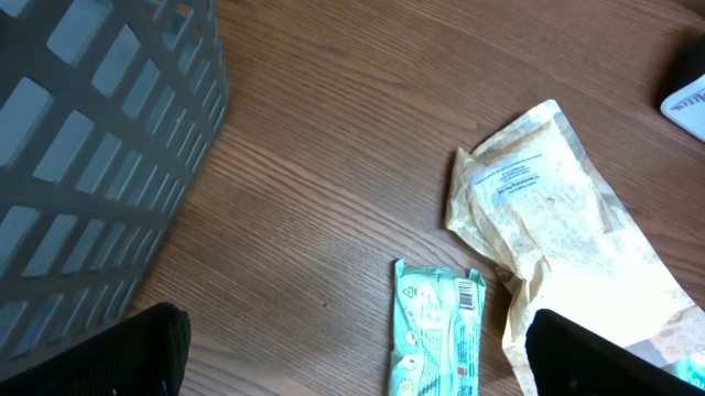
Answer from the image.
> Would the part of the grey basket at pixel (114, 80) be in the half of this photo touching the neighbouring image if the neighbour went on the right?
No.
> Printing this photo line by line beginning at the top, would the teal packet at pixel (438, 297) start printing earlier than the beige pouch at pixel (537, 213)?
No.
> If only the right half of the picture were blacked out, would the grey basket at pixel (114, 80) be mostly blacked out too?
No.
